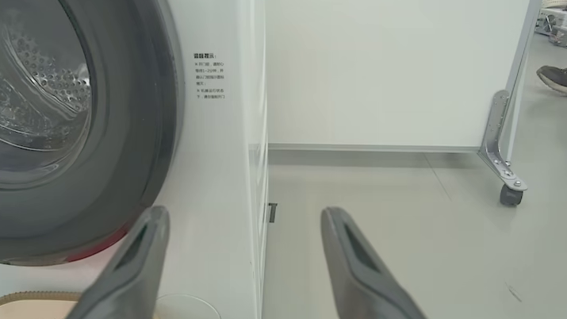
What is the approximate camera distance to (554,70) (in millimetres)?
1737

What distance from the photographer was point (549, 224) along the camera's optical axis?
89.8cm

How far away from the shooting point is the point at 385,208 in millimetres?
941

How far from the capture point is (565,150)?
1217 millimetres

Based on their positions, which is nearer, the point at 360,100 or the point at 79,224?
the point at 79,224

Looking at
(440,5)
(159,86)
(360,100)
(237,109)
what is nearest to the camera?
(159,86)

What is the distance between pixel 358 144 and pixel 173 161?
733mm

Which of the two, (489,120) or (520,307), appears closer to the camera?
(520,307)

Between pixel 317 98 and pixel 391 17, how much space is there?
0.24 meters

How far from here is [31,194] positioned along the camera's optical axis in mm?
401

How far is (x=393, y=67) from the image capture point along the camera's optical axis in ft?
3.14

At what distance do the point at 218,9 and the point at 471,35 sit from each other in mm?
753

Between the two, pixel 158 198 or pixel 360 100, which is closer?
pixel 158 198

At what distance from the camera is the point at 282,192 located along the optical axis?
98.1 centimetres

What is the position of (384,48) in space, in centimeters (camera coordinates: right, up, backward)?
(22.2, 25.2, -93.7)

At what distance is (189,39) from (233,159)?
0.411 feet

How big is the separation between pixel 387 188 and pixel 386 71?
28.2cm

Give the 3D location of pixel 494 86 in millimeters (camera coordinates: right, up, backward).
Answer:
(477, 167, -973)

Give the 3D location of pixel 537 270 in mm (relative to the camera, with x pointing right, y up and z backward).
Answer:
(465, -205, -772)

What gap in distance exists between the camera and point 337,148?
107.2cm

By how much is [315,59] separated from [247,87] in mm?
614

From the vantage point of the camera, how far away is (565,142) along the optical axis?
49.81 inches

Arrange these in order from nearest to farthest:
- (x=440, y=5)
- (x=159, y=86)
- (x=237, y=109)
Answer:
(x=159, y=86), (x=237, y=109), (x=440, y=5)
